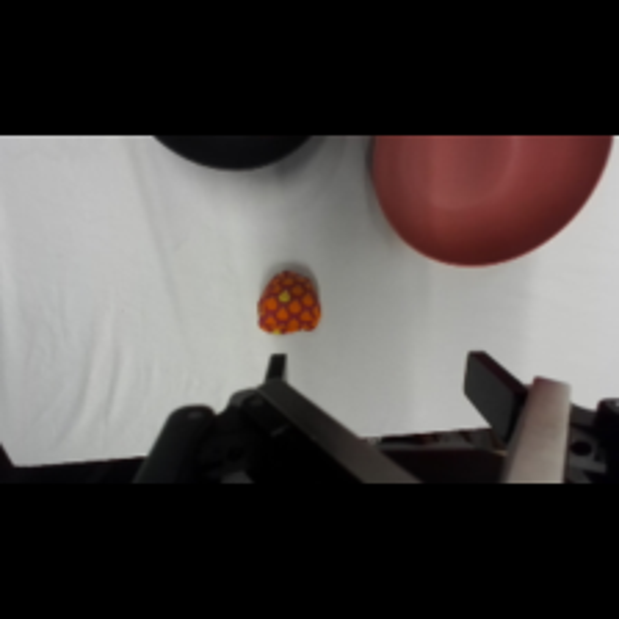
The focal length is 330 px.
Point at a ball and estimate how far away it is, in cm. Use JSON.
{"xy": [288, 302], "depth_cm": 31.3}
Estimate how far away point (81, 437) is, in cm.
44.8
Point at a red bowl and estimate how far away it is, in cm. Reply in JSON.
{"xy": [484, 194], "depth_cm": 31.4}
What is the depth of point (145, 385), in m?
0.414
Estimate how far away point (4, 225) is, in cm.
34.7
